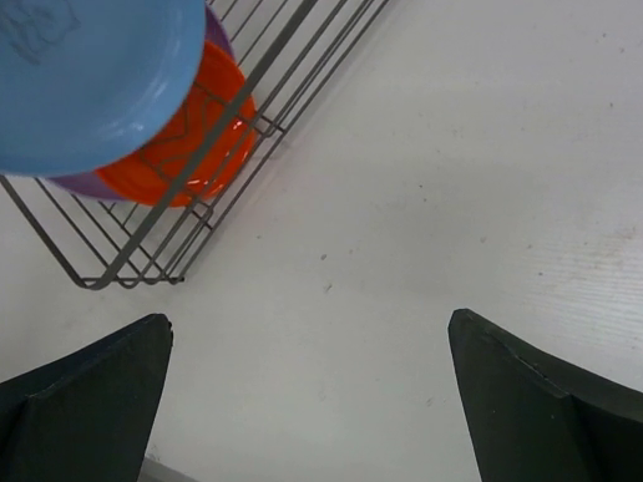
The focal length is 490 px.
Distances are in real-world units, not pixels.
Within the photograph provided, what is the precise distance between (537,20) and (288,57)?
221 millimetres

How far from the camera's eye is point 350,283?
1.294 ft

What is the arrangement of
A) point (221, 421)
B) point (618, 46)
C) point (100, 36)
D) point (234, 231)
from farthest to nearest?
point (234, 231), point (221, 421), point (618, 46), point (100, 36)

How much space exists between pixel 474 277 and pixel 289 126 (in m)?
0.217

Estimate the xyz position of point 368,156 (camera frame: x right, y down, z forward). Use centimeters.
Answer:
(4.0, -7.1, 42.0)

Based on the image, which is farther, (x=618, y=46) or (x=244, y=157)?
(x=244, y=157)

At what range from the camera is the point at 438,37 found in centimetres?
42.2

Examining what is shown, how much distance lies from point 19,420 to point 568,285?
1.071 feet

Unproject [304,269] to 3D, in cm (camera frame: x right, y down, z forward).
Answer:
(-1.4, 2.4, 41.6)

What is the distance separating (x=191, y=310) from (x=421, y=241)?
222mm

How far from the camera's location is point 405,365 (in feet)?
1.172

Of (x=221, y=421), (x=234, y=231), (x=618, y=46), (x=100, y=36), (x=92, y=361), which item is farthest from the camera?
(x=234, y=231)

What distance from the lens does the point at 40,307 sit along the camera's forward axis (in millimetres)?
551

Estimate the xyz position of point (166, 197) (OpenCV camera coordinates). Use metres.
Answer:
(-0.112, -0.031, 0.359)

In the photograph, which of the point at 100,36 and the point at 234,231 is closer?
the point at 100,36

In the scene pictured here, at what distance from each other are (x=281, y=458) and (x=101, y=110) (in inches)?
11.40

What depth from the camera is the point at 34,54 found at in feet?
1.006

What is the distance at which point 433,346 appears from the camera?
35.2 cm

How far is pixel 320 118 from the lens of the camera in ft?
1.480

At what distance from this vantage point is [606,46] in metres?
0.358

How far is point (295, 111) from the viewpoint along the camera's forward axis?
0.467 meters

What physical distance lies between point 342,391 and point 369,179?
0.172 m

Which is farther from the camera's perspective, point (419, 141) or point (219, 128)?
point (419, 141)
